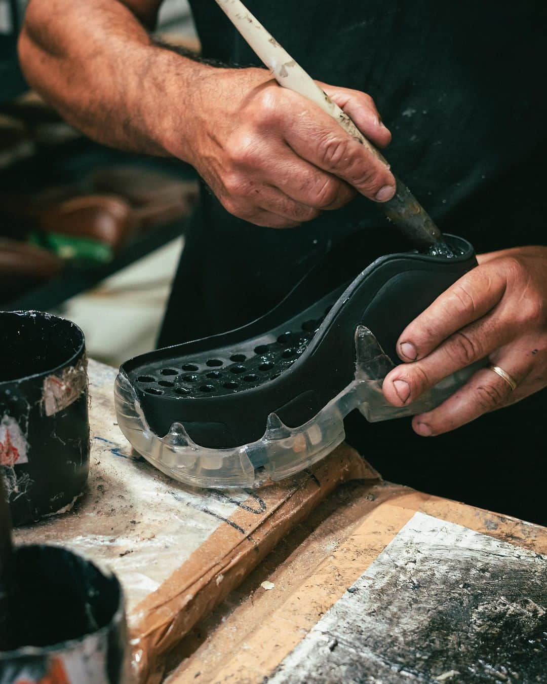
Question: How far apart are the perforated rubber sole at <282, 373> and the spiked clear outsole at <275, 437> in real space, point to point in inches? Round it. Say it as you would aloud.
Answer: two inches

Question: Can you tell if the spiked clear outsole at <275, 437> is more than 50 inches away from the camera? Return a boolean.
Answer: false

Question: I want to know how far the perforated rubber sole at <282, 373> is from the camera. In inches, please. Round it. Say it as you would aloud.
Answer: twenty-nine inches

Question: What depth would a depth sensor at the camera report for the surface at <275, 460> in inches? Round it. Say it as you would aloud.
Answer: thirty inches

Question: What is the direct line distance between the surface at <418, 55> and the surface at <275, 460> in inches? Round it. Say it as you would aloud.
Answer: fourteen inches

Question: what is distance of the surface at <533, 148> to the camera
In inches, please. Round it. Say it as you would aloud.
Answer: thirty-five inches

